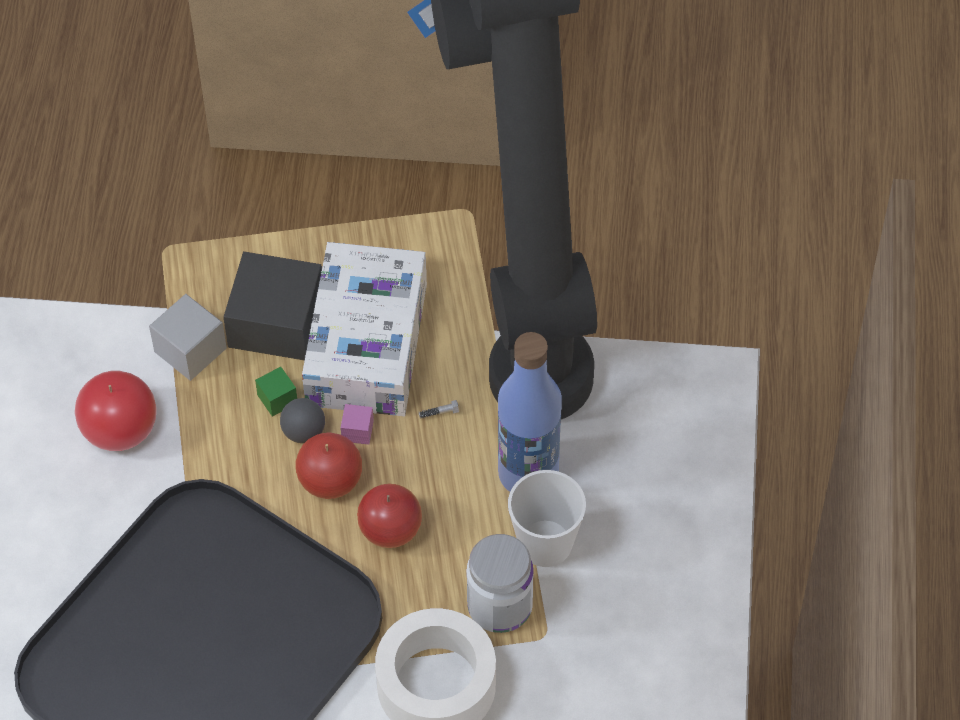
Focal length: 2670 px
Input: Range to the bolt at (440,410)?
Output: Approx. 2.67 m
Input: Depth to the cup at (547,515), please.
Output: Approx. 2.60 m
Input: the depth at the cube at (275,390)?
Output: Approx. 2.66 m
Input: What's the distance between the cube at (275,390) and the cup at (547,515)?
Output: Approx. 0.30 m
Input: What's the spatial distance between the bolt at (440,410) and the box at (272,305)?
Output: Approx. 0.20 m
Input: Find the depth of the surface at (241,682).
Output: Approx. 2.52 m
